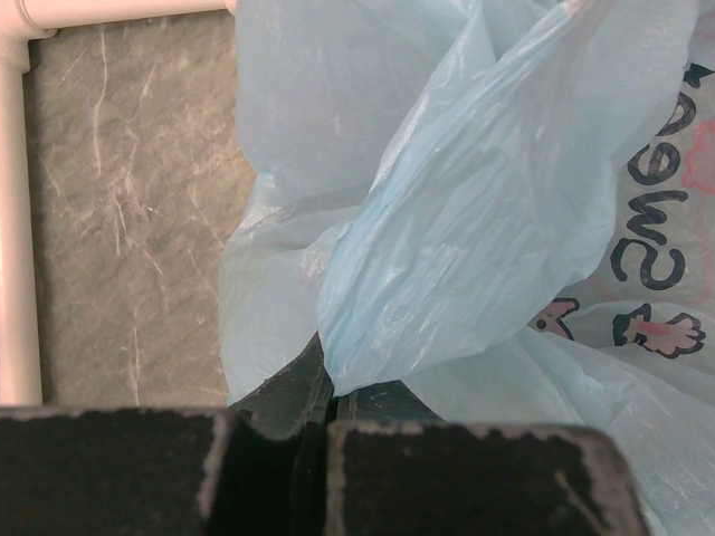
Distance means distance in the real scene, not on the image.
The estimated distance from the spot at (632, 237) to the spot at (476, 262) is 19.0cm.
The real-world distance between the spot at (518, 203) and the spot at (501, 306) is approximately 2.4cm.
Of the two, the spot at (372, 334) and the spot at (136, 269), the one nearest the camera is the spot at (372, 334).
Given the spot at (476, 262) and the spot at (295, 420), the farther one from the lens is the spot at (476, 262).
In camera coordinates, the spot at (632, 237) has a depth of 25.2cm.
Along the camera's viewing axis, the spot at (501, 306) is 11.1cm out.
